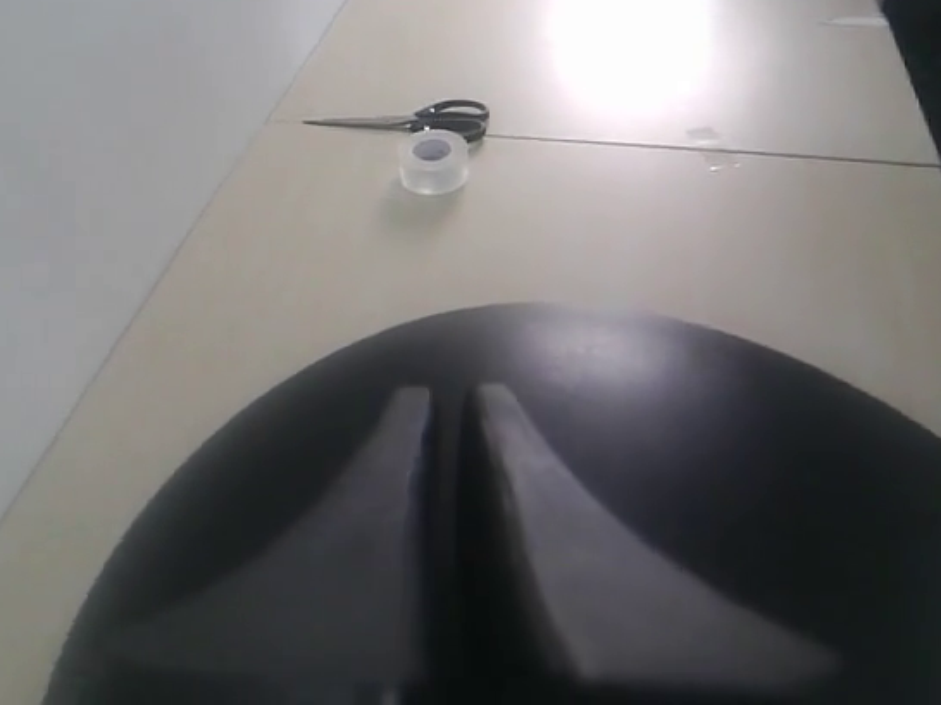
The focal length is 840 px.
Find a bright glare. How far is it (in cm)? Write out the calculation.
Position in the image: (628, 28)
Edge pixels: (550, 7), (707, 7)
Size in pixels = 707 - 550 = 157 px
Real size ≈ 19.5 cm
Distance from the camera = focal length × real size / size in pixels = 840 × 19.5 / 157 = 104.3 cm
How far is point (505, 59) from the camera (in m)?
1.016
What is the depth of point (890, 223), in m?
0.758
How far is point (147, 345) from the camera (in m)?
0.727
